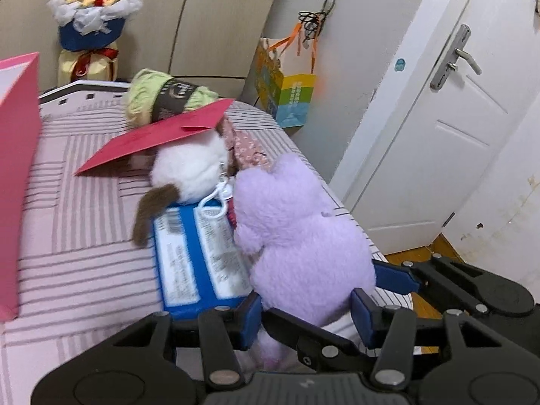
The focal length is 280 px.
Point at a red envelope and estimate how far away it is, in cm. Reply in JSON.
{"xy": [159, 138], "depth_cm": 22.5}
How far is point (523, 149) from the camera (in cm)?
104.5
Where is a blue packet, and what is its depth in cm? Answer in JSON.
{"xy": [196, 261], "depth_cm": 20.3}
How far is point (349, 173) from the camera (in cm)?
80.1
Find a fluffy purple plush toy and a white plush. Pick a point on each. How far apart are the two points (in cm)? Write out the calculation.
Fluffy purple plush toy: at (302, 242), depth ≈ 15.2 cm
White plush: at (189, 170), depth ≈ 22.0 cm
Gap in the image plane ≈ 11.1 cm
Depth gap = 22.0 − 15.2 = 6.8 cm
Straight-line distance = √(gap in the image plane² + depth gap²) = √(11.1² + 6.8²) = 13.0 cm
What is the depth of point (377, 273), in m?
0.185
